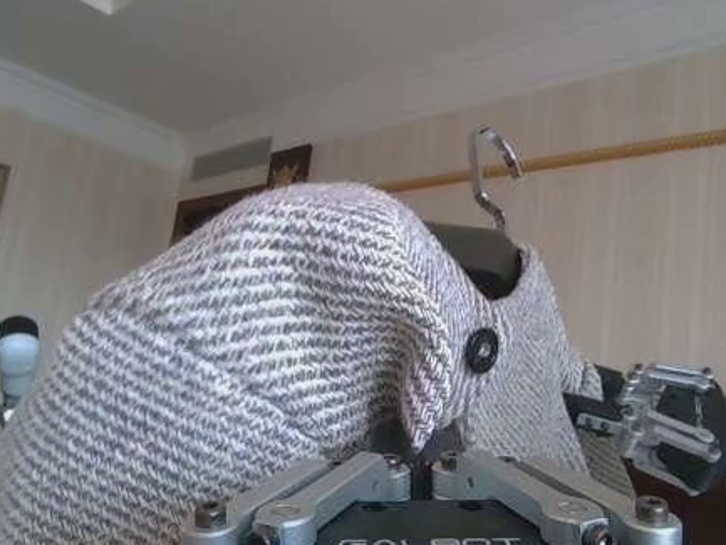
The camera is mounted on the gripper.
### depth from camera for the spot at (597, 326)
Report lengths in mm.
2092 millimetres

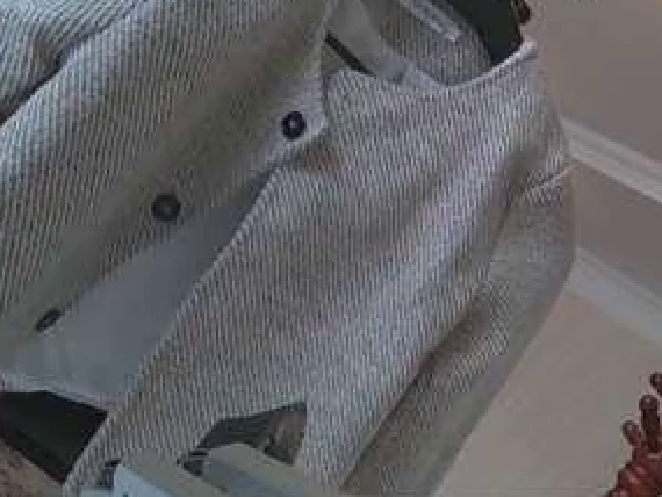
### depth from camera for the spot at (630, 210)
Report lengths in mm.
3958 millimetres

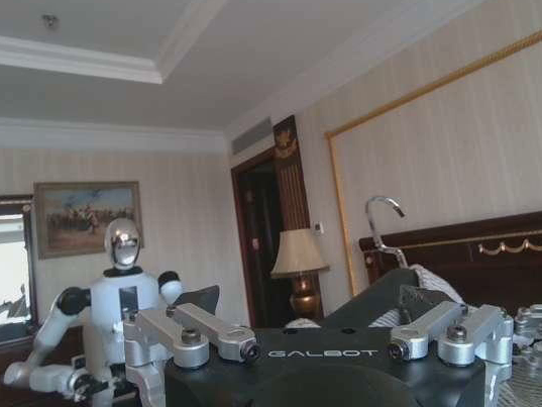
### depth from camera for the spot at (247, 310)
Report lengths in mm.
4049 millimetres

